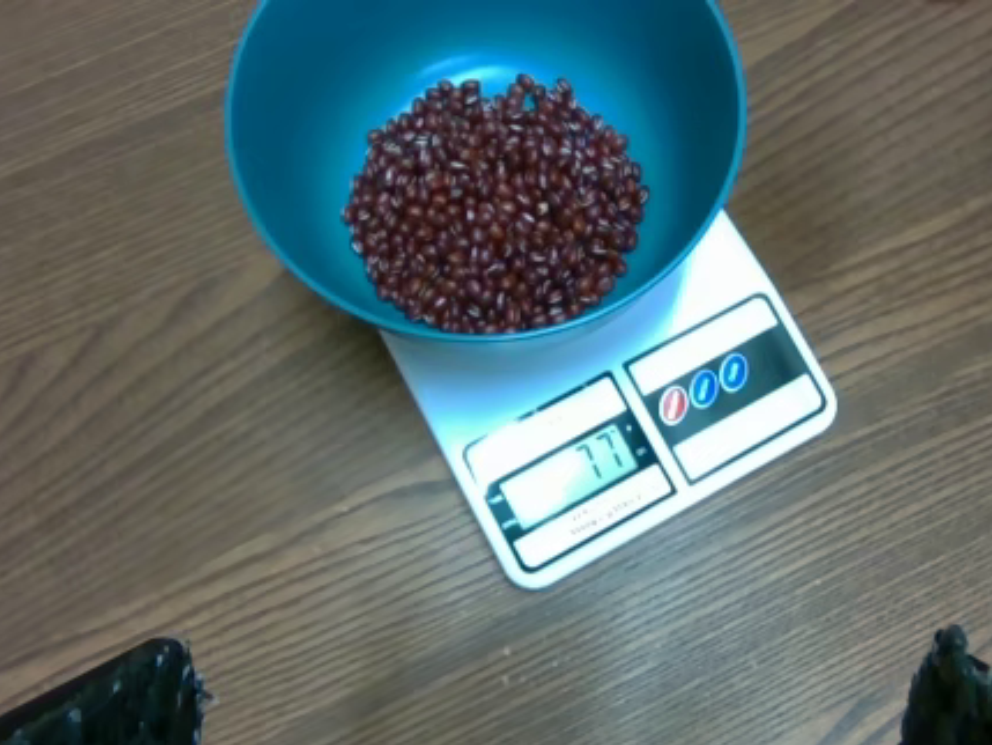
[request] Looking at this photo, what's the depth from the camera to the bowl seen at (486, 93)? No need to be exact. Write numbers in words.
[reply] Thirty-one centimetres
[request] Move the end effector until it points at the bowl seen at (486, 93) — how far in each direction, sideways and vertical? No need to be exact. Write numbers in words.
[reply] Three centimetres to the left, six centimetres up
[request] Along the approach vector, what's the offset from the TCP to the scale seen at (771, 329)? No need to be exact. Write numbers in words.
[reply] Twenty-three centimetres
